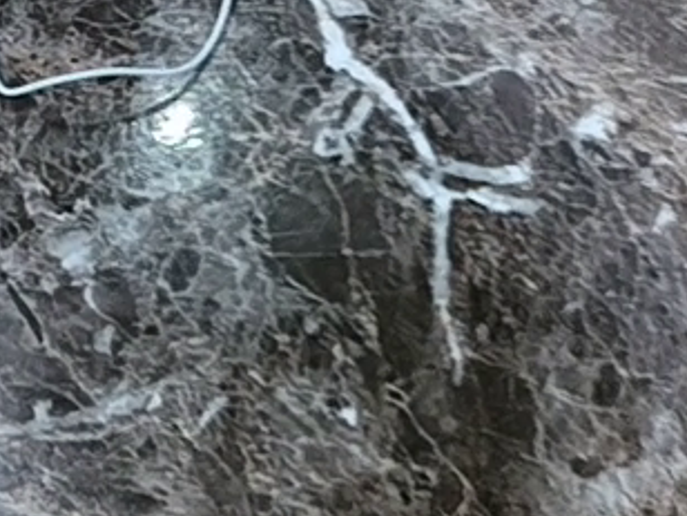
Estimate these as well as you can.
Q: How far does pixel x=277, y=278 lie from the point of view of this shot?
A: 7.1 inches
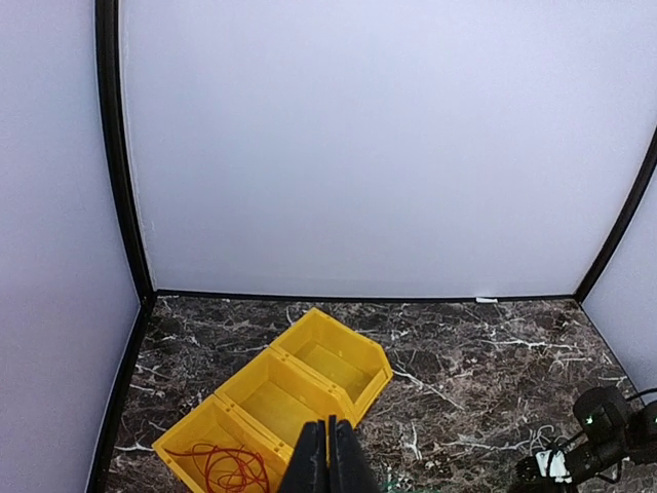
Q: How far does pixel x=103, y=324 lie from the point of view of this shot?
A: 20.7 inches
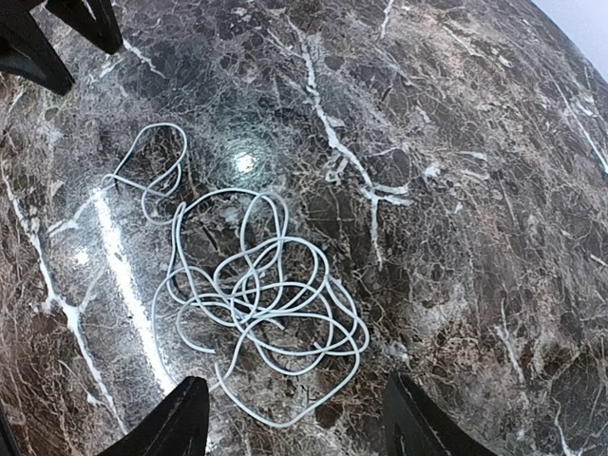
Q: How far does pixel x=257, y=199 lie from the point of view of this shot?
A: 8.0 inches
